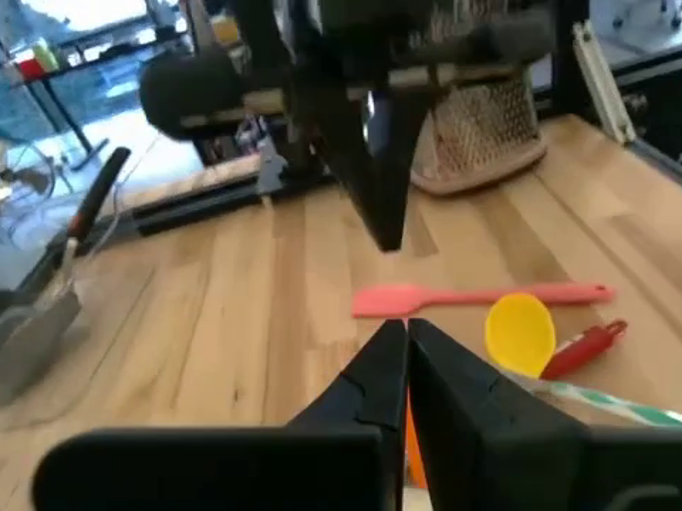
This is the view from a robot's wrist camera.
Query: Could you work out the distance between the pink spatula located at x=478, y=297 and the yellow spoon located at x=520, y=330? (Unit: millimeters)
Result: 78 mm
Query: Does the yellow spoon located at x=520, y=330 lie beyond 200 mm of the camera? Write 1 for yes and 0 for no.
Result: 1
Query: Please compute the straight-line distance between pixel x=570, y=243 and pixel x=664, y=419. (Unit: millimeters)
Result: It comes to 180 mm.
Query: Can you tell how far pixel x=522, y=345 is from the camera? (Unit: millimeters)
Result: Maybe 286 mm.
